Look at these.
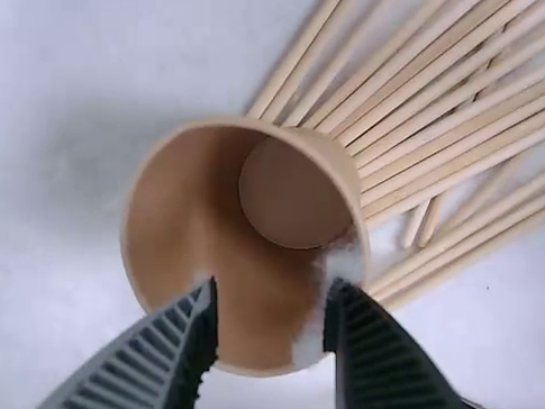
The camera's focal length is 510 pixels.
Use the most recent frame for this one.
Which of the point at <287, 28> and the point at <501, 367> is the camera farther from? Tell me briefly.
That would be the point at <501, 367>.
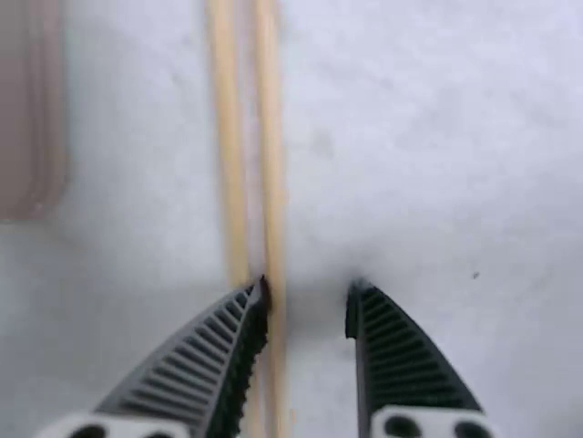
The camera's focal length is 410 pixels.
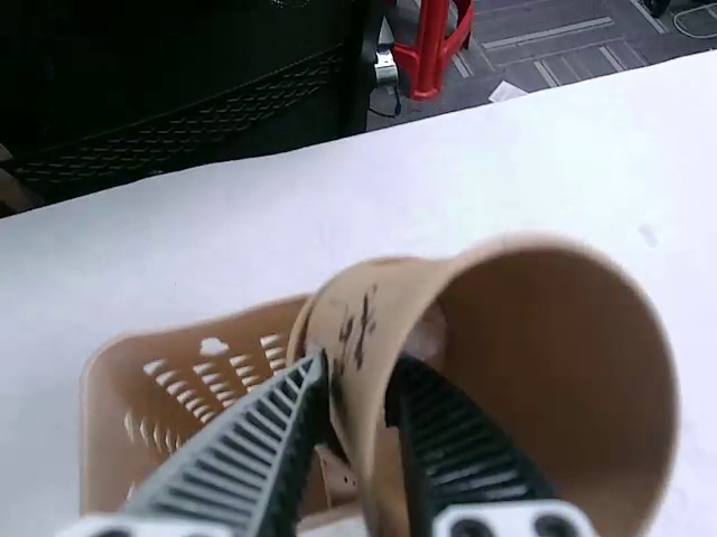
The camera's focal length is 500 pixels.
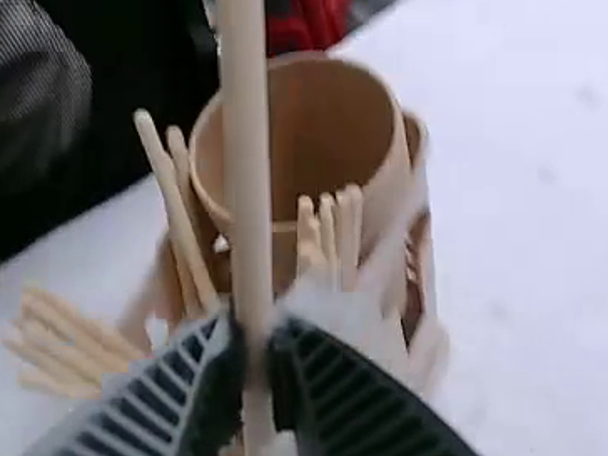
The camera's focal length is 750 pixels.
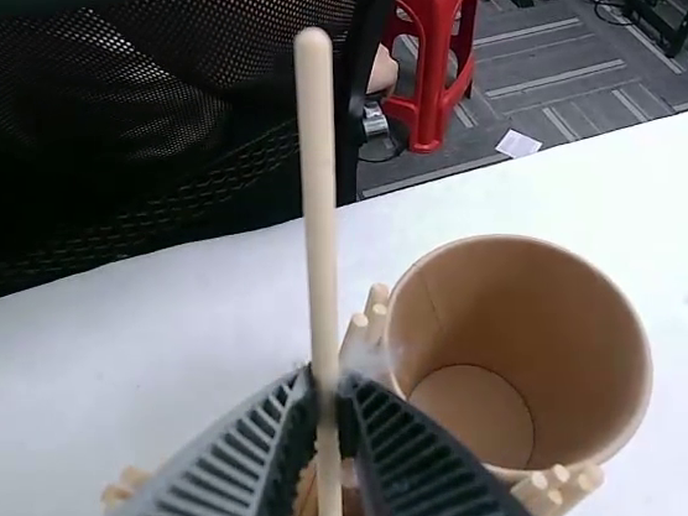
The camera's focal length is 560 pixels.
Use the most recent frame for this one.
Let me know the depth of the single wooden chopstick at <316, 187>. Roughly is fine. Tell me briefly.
11cm.
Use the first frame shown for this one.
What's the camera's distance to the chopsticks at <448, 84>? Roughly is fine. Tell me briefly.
22cm from the camera.
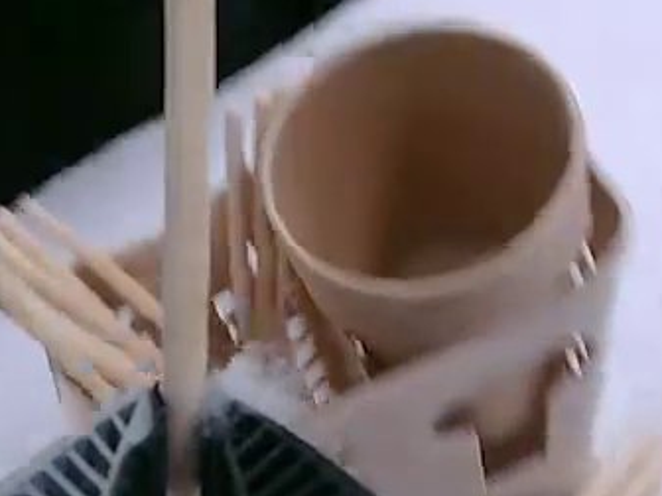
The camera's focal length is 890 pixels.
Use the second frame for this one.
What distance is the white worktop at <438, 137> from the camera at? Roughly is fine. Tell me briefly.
Looks like 10cm.
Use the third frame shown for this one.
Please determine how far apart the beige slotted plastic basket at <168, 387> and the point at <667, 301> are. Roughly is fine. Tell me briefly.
Around 34cm.
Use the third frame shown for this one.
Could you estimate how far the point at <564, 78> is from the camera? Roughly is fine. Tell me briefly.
159cm, roughly.
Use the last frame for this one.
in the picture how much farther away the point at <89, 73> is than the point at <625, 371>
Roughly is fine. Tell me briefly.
The point at <89, 73> is 25cm farther back.
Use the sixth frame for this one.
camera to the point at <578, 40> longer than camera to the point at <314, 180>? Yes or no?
Yes
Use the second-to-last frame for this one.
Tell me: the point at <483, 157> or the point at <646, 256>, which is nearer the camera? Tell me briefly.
That's the point at <646, 256>.
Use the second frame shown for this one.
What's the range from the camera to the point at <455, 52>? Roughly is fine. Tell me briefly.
About 10cm.
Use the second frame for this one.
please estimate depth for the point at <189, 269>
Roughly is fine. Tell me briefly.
Approximately 12cm.
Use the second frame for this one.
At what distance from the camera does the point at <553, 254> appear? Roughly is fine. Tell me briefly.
The point at <553, 254> sits about 12cm away.
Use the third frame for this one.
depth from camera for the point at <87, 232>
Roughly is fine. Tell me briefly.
Somewhere near 38cm.
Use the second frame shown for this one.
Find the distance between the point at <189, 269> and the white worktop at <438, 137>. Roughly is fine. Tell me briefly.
I'd say 8cm.
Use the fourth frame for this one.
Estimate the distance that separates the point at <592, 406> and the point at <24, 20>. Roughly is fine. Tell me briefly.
roughly 42cm
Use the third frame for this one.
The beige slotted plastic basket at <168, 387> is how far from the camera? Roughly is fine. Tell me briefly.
Estimated at 22cm.
